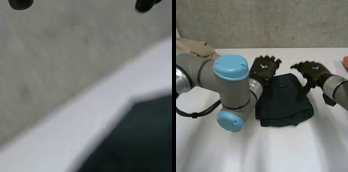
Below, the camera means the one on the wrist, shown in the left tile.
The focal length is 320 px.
Give me the depth of the spot at pixel (87, 36).
=> 75.7 centimeters
Which object, the spot at pixel (89, 6) or the spot at pixel (157, 132), has more distance to the camera?
=> the spot at pixel (89, 6)
The spot at pixel (159, 105) is how far from the camera?
=> 44.9 centimeters
Which is nearest the camera out of the spot at pixel (145, 43) and the spot at pixel (51, 147)?
=> the spot at pixel (51, 147)
